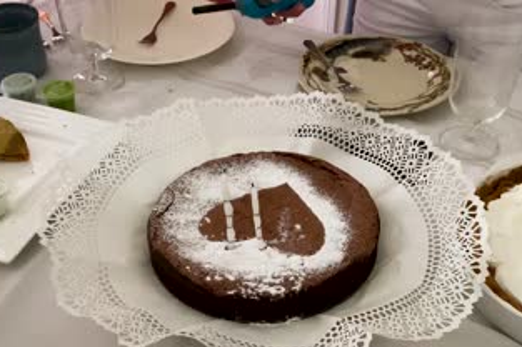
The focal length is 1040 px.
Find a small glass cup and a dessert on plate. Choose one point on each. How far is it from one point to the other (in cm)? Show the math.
Small glass cup: pixel (482, 85), depth ≈ 119.1 cm
Dessert on plate: pixel (264, 237), depth ≈ 101.4 cm
Difference across the image ≈ 30.4 cm
Depth difference = 119.1 - 101.4 = 17.7 cm
Total distance = sqrt(difference across the image^2 + depth difference^2) = sqrt(30.4^2 + 17.7^2) = 35.2 cm
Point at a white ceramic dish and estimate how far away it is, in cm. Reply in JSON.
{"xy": [382, 74], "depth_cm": 130.9}
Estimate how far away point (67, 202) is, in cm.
103.8
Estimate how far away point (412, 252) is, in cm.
100.6
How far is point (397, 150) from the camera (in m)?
1.110
